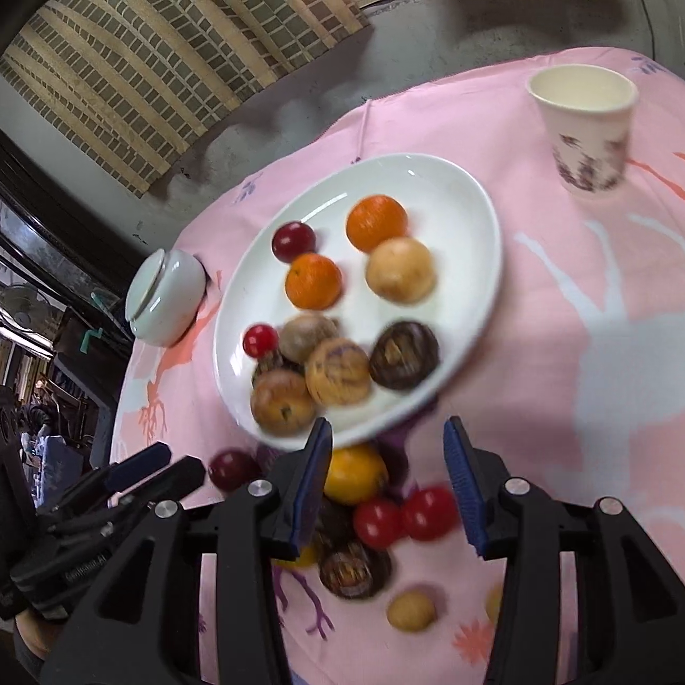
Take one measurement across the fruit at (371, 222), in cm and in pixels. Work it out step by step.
Physical span ~ 4.6 cm
Endpoints: (346, 235), (402, 207)
Apparent span = sqrt((402 - 346)**2 + (235 - 207)**2) = 63 px
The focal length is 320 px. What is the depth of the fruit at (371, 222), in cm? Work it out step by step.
Depth = focal length * physical span / apparent span = 320 * 4.6 / 63 = 23.4 cm
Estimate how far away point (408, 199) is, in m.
0.253
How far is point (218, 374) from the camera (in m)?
0.245
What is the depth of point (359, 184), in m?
0.277
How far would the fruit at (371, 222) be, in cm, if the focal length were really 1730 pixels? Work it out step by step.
Depth = focal length * physical span / apparent span = 1730 * 4.6 / 63 = 126.3 cm
